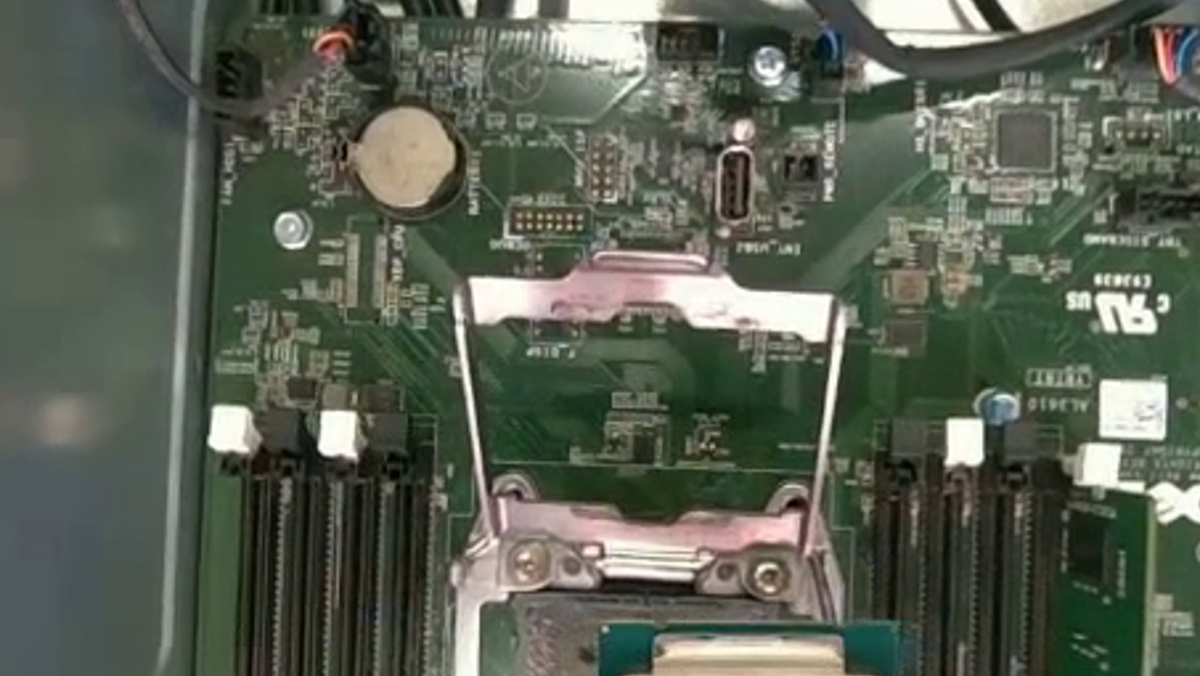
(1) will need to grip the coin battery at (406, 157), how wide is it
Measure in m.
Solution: 0.023 m
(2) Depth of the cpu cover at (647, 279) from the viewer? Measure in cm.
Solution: 20.7 cm
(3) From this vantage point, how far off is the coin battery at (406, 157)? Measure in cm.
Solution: 20.5 cm
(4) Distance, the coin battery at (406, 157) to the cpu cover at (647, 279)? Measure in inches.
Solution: 2.1 in
